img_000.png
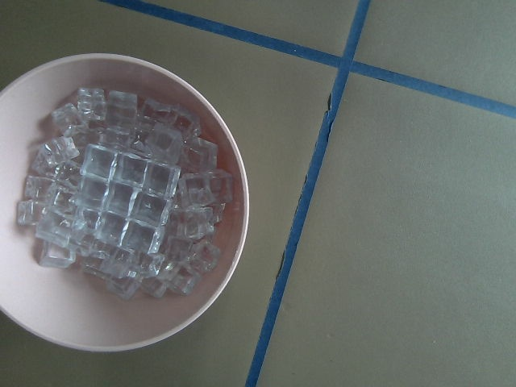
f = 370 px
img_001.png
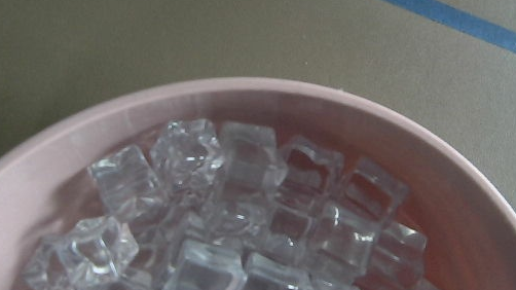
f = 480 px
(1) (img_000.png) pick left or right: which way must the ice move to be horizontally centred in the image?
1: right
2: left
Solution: 1
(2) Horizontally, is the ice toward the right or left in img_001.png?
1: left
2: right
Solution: 2
